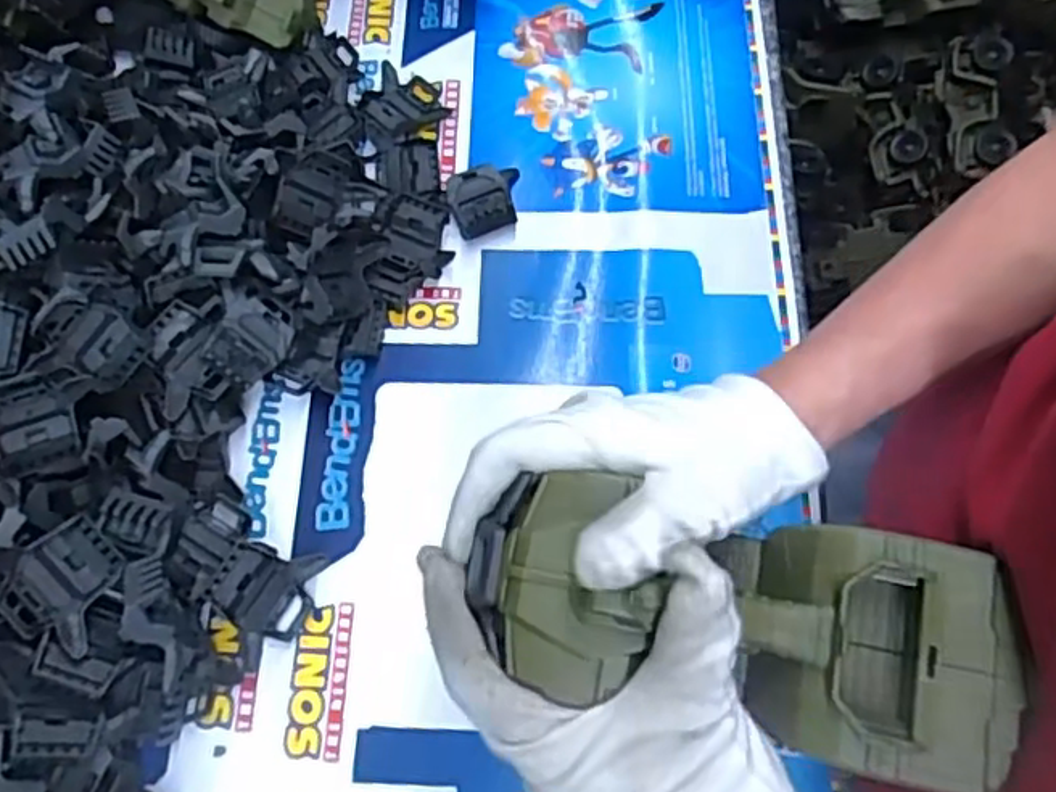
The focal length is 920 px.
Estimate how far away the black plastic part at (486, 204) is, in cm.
62.8
